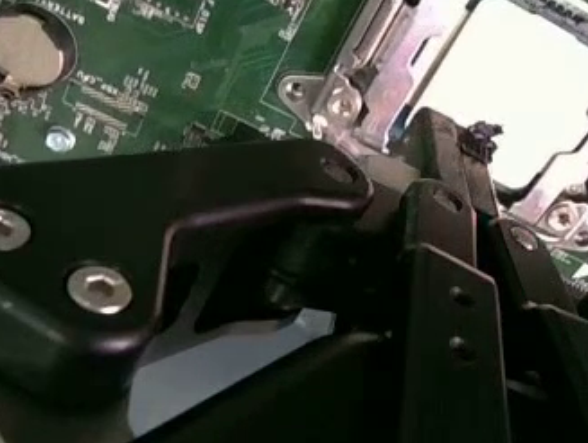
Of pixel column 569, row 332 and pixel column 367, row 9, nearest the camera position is pixel column 569, row 332.
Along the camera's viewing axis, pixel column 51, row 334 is 6.8 cm out.
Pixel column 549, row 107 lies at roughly 17.4 cm from the camera.
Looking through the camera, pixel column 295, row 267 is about 10.7 cm away.
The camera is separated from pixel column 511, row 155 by 18.3 cm.
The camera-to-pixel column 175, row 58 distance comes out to 19.2 cm.
